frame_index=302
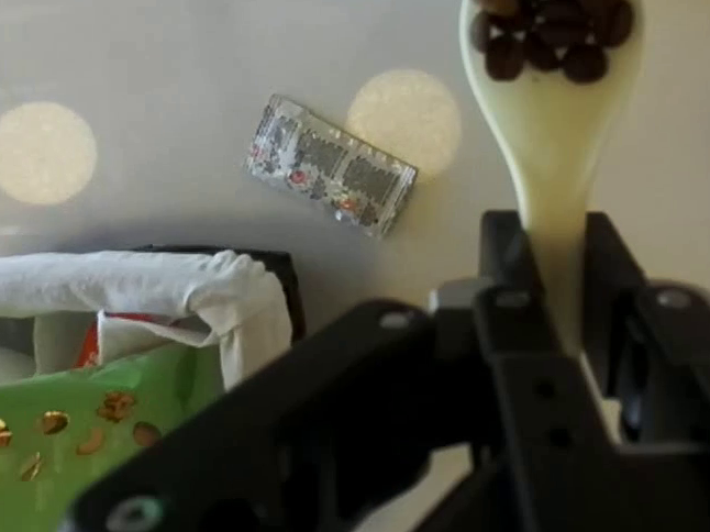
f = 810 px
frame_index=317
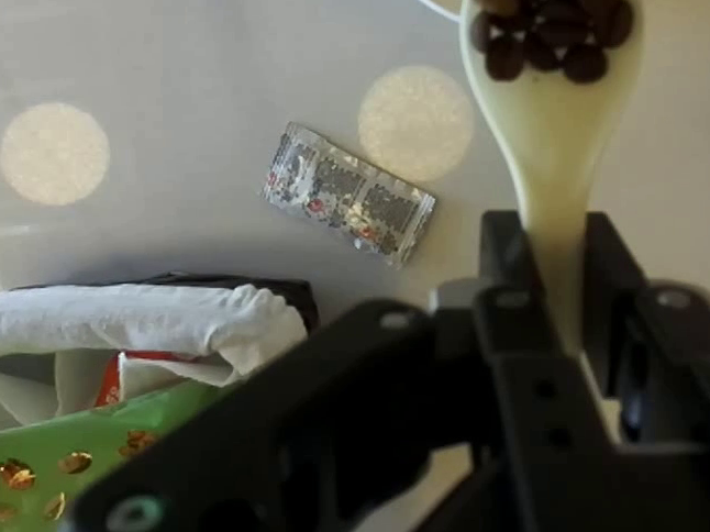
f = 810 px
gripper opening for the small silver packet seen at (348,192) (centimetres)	3.4
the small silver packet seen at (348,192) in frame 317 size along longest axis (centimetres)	7.5
